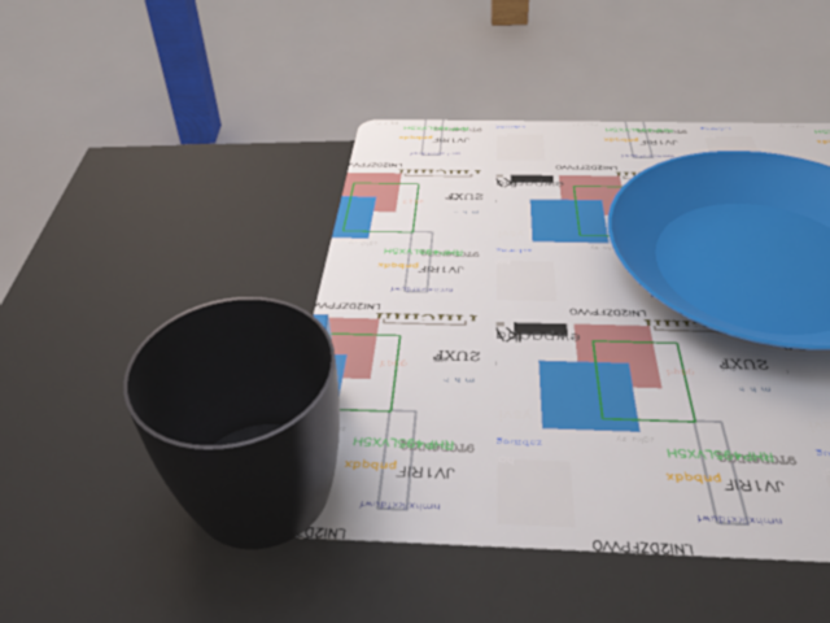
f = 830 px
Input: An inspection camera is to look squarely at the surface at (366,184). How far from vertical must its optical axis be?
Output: 0 deg
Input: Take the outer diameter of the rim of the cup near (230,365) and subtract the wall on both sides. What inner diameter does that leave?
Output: 3 inches
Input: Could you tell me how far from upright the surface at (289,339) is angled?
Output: 2 deg
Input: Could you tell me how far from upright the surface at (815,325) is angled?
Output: 90 deg
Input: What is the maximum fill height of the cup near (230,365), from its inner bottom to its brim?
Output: 3 inches
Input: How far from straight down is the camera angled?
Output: 48 deg
